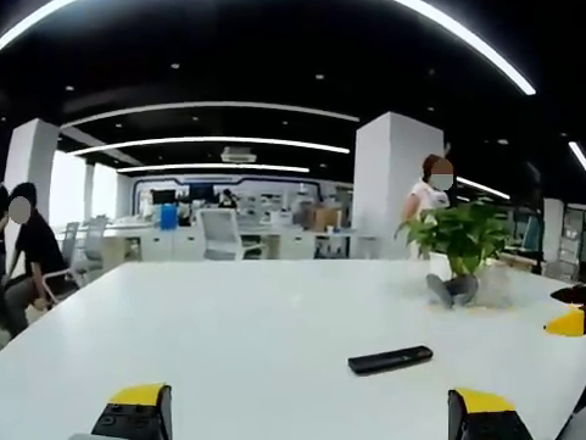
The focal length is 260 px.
Checking: how far is point x=204, y=100 from my camera right now? In feet, please. 9.9 ft.
Depth-wise, which is further back, point x=529, y=244 or point x=328, y=113? Point x=328, y=113.
Please report the distance between the lens and point x=182, y=137. In feet, please. 14.0 ft.
Need depth of point x=385, y=185 from the camera. In feet, please. 10.2 ft.
